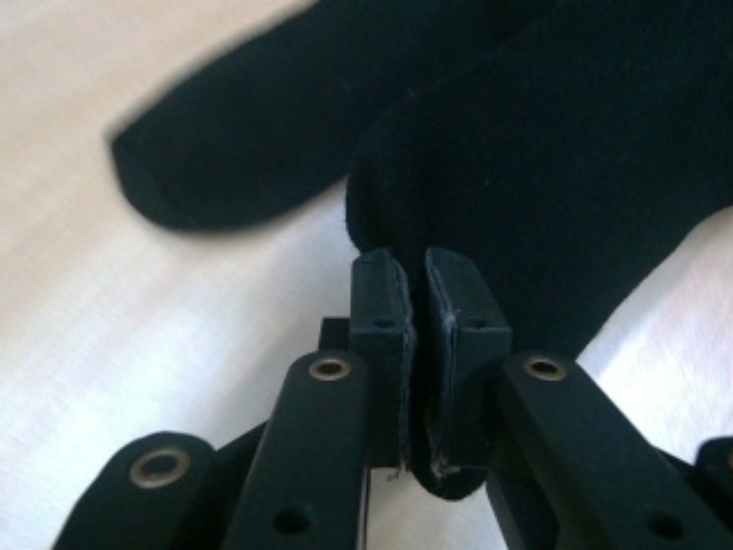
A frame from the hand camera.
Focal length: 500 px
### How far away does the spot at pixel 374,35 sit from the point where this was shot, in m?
0.196 m

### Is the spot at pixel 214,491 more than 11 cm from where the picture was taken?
no

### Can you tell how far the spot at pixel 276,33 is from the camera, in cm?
19.7 cm

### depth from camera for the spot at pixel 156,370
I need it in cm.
14.2 cm

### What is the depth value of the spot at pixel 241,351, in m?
0.145 m

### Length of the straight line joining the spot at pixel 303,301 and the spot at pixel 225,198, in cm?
4.5 cm

